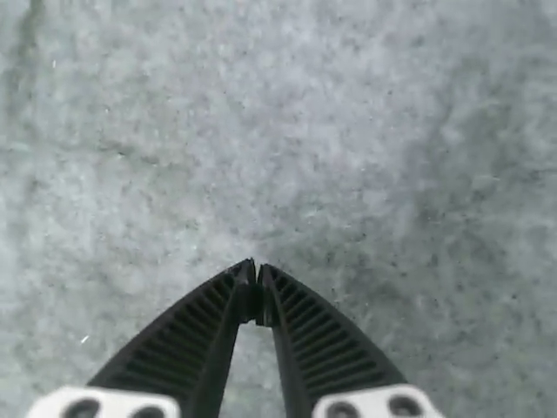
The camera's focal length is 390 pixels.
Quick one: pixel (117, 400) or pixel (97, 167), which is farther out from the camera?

pixel (97, 167)

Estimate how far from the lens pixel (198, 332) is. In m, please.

0.097

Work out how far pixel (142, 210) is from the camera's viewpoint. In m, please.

0.142

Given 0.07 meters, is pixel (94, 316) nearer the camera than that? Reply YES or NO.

NO

